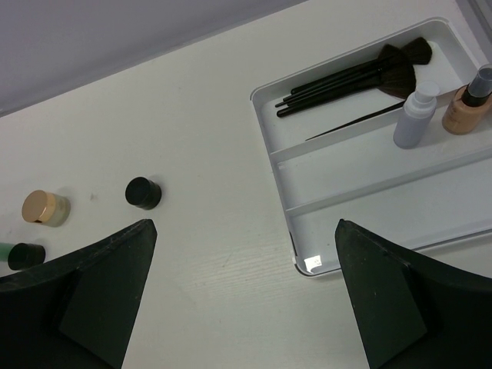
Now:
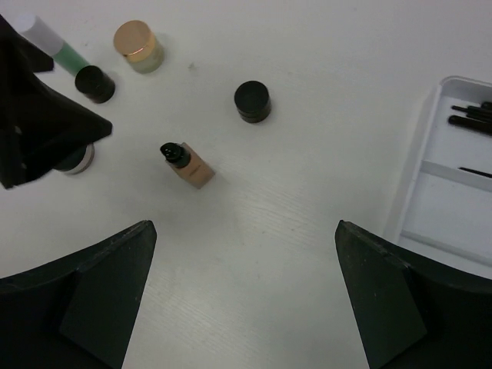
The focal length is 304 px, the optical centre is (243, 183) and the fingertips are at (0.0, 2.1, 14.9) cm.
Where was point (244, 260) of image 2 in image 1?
[202, 315]
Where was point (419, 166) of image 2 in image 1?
[269, 160]
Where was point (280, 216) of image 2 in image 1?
[209, 262]
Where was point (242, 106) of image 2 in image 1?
[135, 201]
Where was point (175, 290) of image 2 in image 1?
out of view
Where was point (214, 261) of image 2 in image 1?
[181, 332]
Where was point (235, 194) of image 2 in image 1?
[168, 268]
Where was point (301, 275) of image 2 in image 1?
[249, 297]
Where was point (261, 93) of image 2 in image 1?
[143, 183]
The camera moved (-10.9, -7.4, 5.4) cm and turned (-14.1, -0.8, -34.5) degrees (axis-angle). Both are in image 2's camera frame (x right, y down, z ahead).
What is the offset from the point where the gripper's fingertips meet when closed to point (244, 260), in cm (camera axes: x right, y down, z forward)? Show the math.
In image 1: (202, 315)
Lens distortion: small
With the camera's turn undone = (202, 315) rotated by (14.1, 0.8, 34.5) degrees = (166, 196)
Shift in x = 166 - 244 = -78 px
Pixels from centre = 166 - 243 = -77 px
Depth = (focal length * move right - pixels from centre * move ahead) / shift = (304 * (-10.9) - (-77) * 5.4) / (-78) = (-3313.6 - (-415.8)) / (-78) = -2897.8 / (-78) = 37.2 cm
Right of the camera = (x - centre x) * depth / focal length = (244 - 243) * 37.2 / 304 = 0.1 cm
Down from the camera = (y - centre y) * depth / focal length = (260 - 183) * 37.2 / 304 = 9.4 cm
Offset = (right, down, depth) - fingertips = (0.1, 9.4, 37.2) - (0.0, 2.1, 14.9) = (0.1, 7.3, 22.3) cm
Between the fingers? no
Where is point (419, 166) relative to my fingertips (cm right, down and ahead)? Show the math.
In image 1: (269, 160)
Lens distortion: small
With the camera's turn undone = (269, 160) rotated by (14.1, 0.8, 34.5) degrees = (306, 108)
Shift in x = 306 - 419 = -113 px
Pixels from centre = 306 - 243 = 63 px
Depth = (focal length * move right - pixels from centre * move ahead) / shift = (304 * (-10.9) - 63 * 5.4) / (-113) = (-3313.6 - 340.2) / (-113) = -3653.8 / (-113) = 32.3 cm
Right of the camera ≈ 18.9 cm
Down from the camera ≈ -1.8 cm
Offset = (right, down, depth) - fingertips = (18.9, -1.8, 32.3) - (0.0, 2.1, 14.9) = (18.9, -3.9, 17.4) cm
Between the fingers? no
